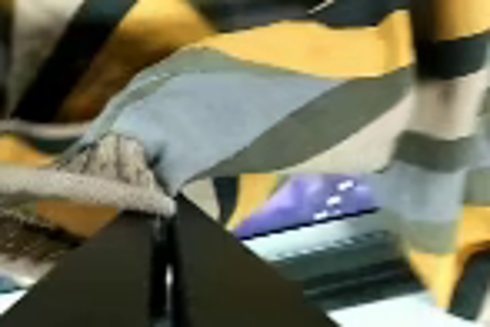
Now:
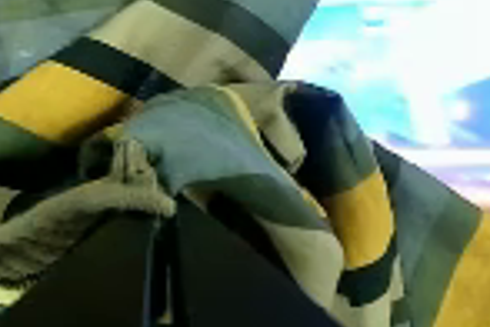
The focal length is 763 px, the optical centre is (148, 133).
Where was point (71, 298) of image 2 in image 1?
on the gripper
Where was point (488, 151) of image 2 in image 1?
out of view
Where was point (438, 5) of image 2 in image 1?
out of view
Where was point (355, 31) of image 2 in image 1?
out of view
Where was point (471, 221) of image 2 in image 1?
out of view
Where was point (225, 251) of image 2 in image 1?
on the gripper
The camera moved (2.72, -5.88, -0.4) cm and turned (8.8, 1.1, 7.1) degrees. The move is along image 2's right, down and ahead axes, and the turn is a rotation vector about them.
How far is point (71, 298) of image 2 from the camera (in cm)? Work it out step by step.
In image 1: it moves with the camera, so can't triangulate
Estimated depth ≈ 11.2 cm
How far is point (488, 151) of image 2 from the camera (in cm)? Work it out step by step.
In image 1: out of view, so can't triangulate
Estimated depth ≈ 35.0 cm
